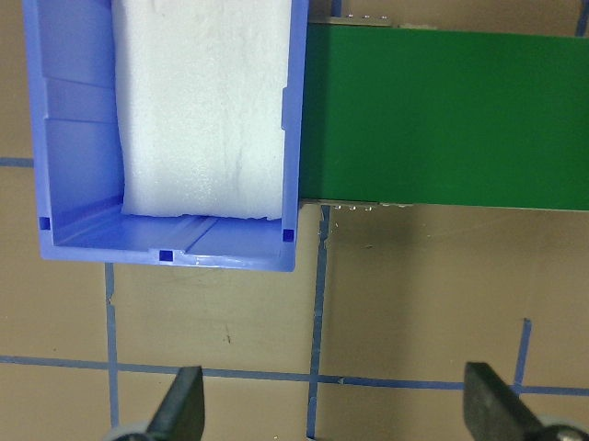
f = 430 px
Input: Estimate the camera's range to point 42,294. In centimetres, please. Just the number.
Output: 49.1
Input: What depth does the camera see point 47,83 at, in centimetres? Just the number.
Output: 31.5
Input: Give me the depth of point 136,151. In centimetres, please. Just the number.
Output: 42.1
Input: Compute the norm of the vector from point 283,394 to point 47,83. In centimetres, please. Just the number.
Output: 40.4
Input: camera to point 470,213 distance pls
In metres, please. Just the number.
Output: 0.462
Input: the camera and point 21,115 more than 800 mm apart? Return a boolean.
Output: False
